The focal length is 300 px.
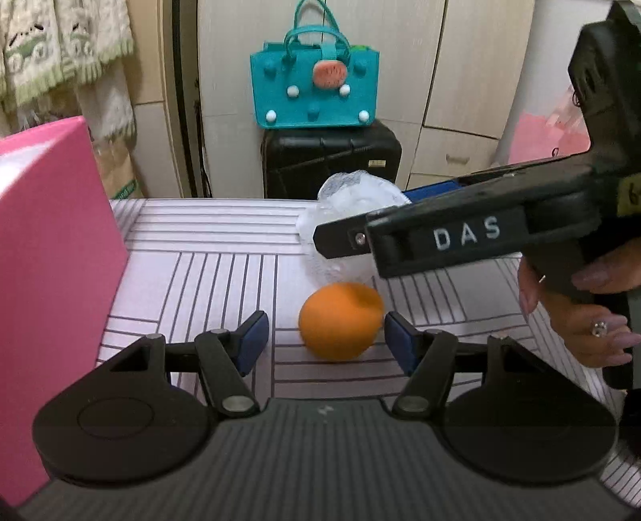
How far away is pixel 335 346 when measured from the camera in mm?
139

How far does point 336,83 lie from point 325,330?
0.62 meters

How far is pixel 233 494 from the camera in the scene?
0.108 ft

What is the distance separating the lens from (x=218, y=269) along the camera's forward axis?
194 millimetres

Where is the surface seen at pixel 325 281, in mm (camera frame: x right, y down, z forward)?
(1, 23, 197)

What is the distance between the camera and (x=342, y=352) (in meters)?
0.14

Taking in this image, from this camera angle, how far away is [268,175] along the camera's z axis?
0.72 meters

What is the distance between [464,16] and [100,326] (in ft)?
3.43

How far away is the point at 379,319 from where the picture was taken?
0.15 m

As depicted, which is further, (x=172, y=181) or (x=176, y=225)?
(x=172, y=181)

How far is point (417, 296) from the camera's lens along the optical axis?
0.20 meters

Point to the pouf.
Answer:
[353,200]

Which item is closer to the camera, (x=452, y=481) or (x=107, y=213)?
(x=452, y=481)

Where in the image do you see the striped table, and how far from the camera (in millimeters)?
[208, 248], 208 millimeters

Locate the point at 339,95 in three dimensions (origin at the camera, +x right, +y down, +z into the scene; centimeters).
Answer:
(3.9, -36.1, 64.5)

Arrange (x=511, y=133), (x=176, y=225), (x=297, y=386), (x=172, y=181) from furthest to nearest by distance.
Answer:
1. (x=172, y=181)
2. (x=511, y=133)
3. (x=176, y=225)
4. (x=297, y=386)

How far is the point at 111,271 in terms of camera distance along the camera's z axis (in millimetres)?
162

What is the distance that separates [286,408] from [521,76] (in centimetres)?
117.9

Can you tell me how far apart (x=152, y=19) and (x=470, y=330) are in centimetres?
110.3

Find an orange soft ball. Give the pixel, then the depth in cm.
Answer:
(341, 321), 13.7 cm
